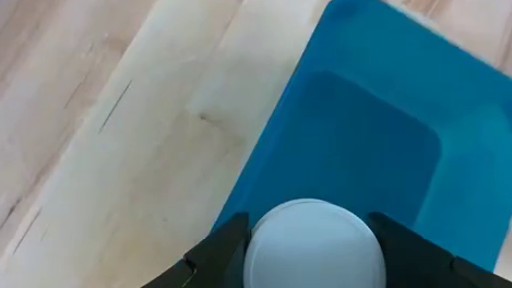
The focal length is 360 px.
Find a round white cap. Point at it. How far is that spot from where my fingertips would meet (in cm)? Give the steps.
Where the fingertips would meet: pixel (315, 232), depth ≈ 10.9 cm
Round white cap: pixel (313, 278), depth ≈ 7.7 cm
Forward = object depth - fingertip depth = 7.7 - 10.9 = -3.2 cm
Right of the fingertips ≈ -0.3 cm
Down from the fingertips ≈ 0.5 cm
Straight-line distance = √(forward² + right² + down²) = √((-3.2)² + (-0.3)² + 0.5²) = 3.3 cm
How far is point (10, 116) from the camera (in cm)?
19.4
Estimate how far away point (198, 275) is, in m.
0.067
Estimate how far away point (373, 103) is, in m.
0.234
